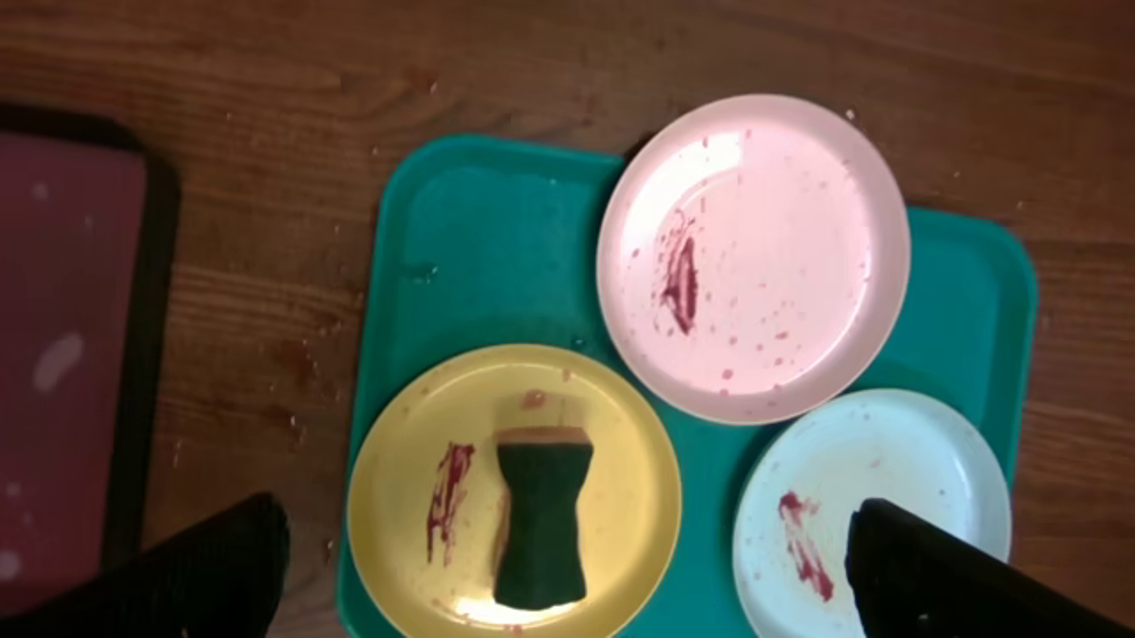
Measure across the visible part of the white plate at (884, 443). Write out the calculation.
True size ~ 18.0 cm
Edge pixels: (736, 577), (985, 445)
Apparent size = sqrt((985 - 736)**2 + (577 - 445)**2) = 282 px
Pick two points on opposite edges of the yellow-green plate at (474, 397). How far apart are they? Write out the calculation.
True size ~ 18.5 cm
Edge pixels: (350, 491), (680, 491)
Apparent size = 680 - 350 = 330 px
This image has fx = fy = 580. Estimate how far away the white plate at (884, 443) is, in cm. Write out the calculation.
Distance from the camera = focal length * true size / apparent size = 580 * 18.0 / 282 = 37.0 cm
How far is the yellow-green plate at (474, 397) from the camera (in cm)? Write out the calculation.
Distance from the camera = focal length * true size / apparent size = 580 * 18.5 / 330 = 32.5 cm
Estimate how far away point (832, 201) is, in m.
0.34
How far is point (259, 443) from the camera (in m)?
0.32
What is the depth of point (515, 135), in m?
0.34
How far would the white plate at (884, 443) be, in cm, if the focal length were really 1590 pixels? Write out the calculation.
Distance from the camera = focal length * true size / apparent size = 1590 * 18.0 / 282 = 101.5 cm
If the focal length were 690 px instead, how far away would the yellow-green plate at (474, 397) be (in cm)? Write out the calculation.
Distance from the camera = focal length * true size / apparent size = 690 * 18.5 / 330 = 38.7 cm
